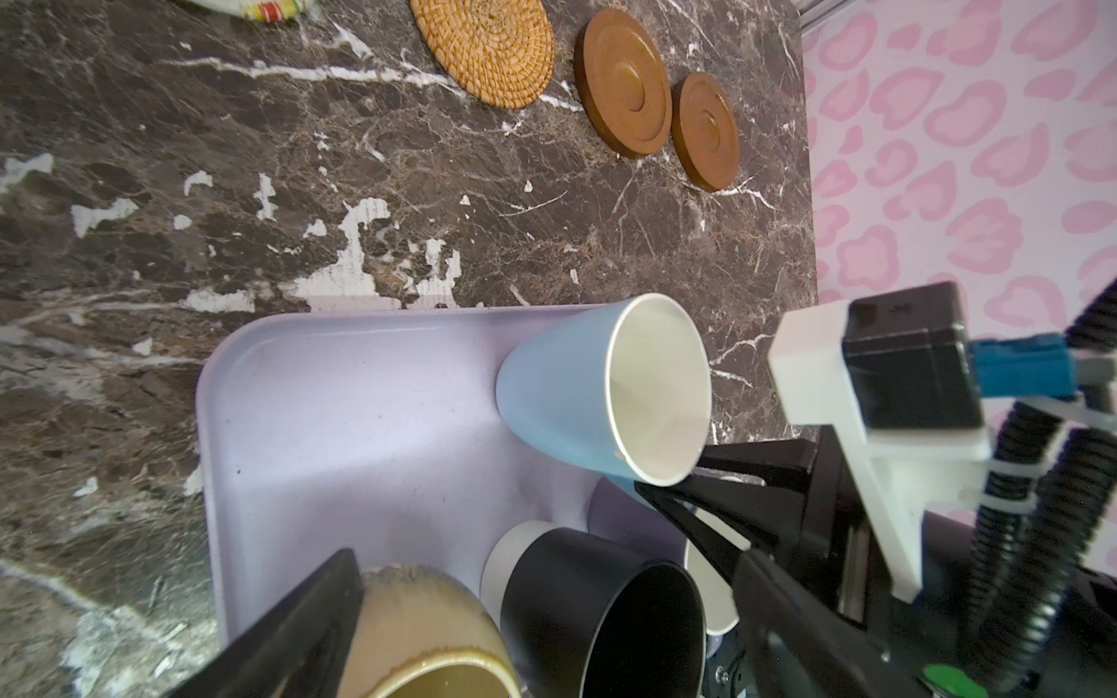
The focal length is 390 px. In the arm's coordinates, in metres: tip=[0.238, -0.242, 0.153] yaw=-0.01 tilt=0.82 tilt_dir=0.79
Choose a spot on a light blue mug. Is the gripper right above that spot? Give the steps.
Light blue mug: pixel (603, 386)
Going straight down, the gripper lands at: (378, 471)
Gap right in the picture ~ 0.058 m
Gap up in the picture ~ 0.042 m
Picture right, in the arm's axes = (cos(yaw), sin(yaw)) = (cos(-0.01), sin(-0.01)) = (1.000, -0.010)
Picture up, in the arm's axes = (-sin(yaw), cos(yaw)) = (0.010, 1.000)
Move = gap right * picture right + gap up * picture up = 0.058 * (1.000, -0.010) + 0.042 * (0.010, 1.000) = (0.058, 0.041) m
New position = tip + move = (0.238, -0.242) + (0.058, 0.041) = (0.296, -0.201) m
Distance to move = sqrt(0.058**2 + 0.041**2) = 0.071 m
Lined up (within 0.02 m)? 0.071 >= 0.02, so no
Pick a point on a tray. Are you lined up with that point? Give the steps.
Tray: pixel (358, 447)
Going straight down, the gripper lands at: (378, 471)
Gap right in the picture ~ -0.010 m
Gap up in the picture ~ 0.013 m
Picture right, in the arm's axes = (cos(yaw), sin(yaw)) = (cos(-0.01), sin(-0.01)) = (1.000, -0.010)
Picture up, in the arm's axes = (-sin(yaw), cos(yaw)) = (0.010, 1.000)
Move = gap right * picture right + gap up * picture up = -0.010 * (1.000, -0.010) + 0.013 * (0.010, 1.000) = (-0.010, 0.013) m
New position = tip + move = (0.238, -0.242) + (-0.010, 0.013) = (0.228, -0.229) m
Distance to move = sqrt((-0.010)**2 + 0.013**2) = 0.016 m
Lined up (within 0.02 m)? 0.016 < 0.02, so yes
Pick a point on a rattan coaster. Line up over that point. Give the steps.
Rattan coaster: pixel (490, 39)
Going straight down, the gripper lands at: (378, 471)
Gap right in the picture ~ 0.060 m
Gap up in the picture ~ 0.256 m
Picture right, in the arm's axes = (cos(yaw), sin(yaw)) = (cos(-0.01), sin(-0.01)) = (1.000, -0.010)
Picture up, in the arm's axes = (-sin(yaw), cos(yaw)) = (0.010, 1.000)
Move = gap right * picture right + gap up * picture up = 0.060 * (1.000, -0.010) + 0.256 * (0.010, 1.000) = (0.063, 0.255) m
New position = tip + move = (0.238, -0.242) + (0.063, 0.255) = (0.301, 0.013) m
Distance to move = sqrt(0.063**2 + 0.255**2) = 0.263 m
Lined up already (within 0.02 m)? 0.263 >= 0.02, so no
